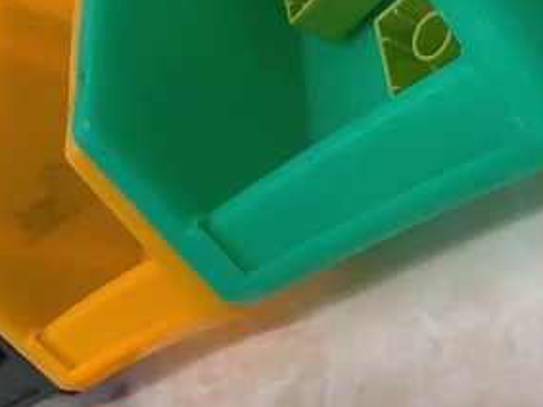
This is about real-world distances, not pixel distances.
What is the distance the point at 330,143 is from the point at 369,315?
0.217 feet

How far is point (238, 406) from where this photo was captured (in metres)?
0.268

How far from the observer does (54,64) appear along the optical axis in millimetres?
359

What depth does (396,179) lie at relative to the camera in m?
0.171

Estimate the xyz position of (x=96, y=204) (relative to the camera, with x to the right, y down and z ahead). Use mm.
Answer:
(-74, 1, 342)

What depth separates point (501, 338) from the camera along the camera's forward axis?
0.181m

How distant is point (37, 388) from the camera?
330 mm

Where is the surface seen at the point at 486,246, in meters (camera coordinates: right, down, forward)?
(0.056, 0.011, 0.191)

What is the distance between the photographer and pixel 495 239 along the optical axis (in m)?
0.189

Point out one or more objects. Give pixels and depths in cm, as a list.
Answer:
- orange-yellow bin [18,135]: 33.5 cm

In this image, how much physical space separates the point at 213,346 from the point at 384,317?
9.3cm

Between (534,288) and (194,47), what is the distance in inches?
5.08

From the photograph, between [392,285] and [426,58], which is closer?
[426,58]

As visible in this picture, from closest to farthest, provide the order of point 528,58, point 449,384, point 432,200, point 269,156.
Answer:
1. point 528,58
2. point 432,200
3. point 449,384
4. point 269,156

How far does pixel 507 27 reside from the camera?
0.138 meters

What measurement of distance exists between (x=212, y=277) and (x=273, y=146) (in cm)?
5.0

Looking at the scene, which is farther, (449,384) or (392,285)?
(392,285)

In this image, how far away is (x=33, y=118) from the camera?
342 mm
